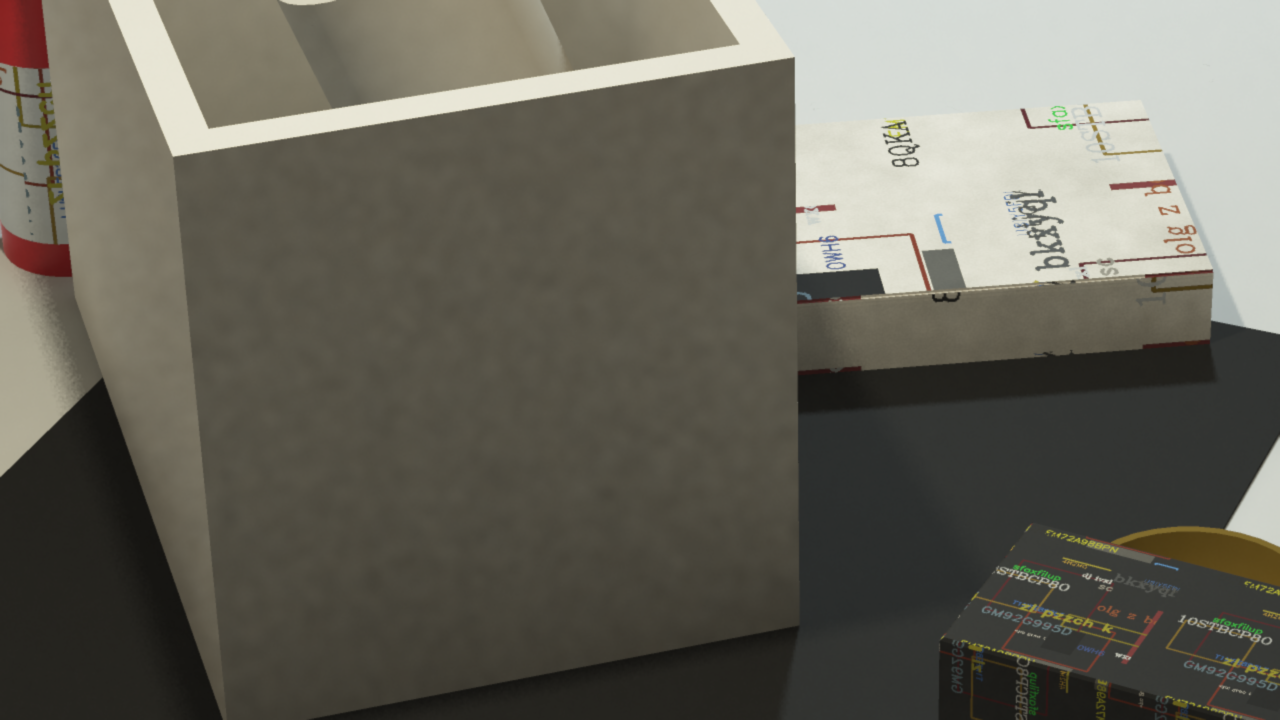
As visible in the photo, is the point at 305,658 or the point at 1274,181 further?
the point at 1274,181

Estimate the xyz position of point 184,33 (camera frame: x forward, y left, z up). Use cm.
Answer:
(161.1, 17.2, 12.3)

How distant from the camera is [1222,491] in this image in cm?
153.3

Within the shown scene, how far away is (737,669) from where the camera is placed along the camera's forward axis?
144.9 cm

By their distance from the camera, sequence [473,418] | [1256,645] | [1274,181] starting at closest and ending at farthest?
[1256,645] → [473,418] → [1274,181]

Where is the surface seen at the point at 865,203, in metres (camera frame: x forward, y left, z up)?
(1.652, -0.087, 0.060)

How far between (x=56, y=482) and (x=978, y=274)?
351 millimetres

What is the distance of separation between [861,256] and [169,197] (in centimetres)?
36.6

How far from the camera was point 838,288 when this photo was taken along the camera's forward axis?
1598 millimetres

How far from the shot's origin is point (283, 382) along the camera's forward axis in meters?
1.36

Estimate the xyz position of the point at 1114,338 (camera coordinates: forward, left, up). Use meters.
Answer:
(1.613, -0.179, 0.008)

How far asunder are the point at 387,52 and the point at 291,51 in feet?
0.65

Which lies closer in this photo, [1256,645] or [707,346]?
[1256,645]

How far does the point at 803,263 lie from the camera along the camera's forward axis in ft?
5.30

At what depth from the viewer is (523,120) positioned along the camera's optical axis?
1338mm

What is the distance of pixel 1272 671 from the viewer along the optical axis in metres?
1.07

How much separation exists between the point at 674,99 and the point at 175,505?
242mm

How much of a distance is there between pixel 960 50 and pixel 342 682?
52.6 cm

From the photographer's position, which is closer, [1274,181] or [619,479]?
[619,479]

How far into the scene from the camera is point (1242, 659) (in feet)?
3.51

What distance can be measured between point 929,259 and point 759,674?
0.23 metres

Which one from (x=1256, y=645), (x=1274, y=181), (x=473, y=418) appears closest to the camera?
(x=1256, y=645)

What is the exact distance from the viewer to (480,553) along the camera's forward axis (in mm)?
1416
